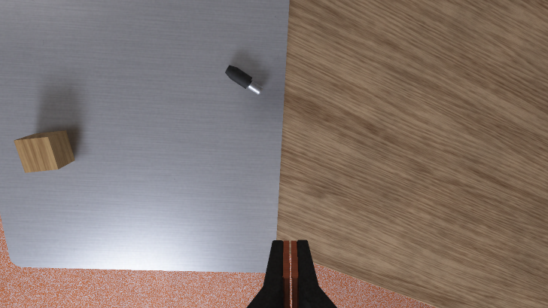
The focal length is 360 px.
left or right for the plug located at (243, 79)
Left.
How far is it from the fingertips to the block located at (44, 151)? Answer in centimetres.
Roughly 30.5 cm.
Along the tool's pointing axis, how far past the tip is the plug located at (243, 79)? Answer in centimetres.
Roughly 23.4 cm.
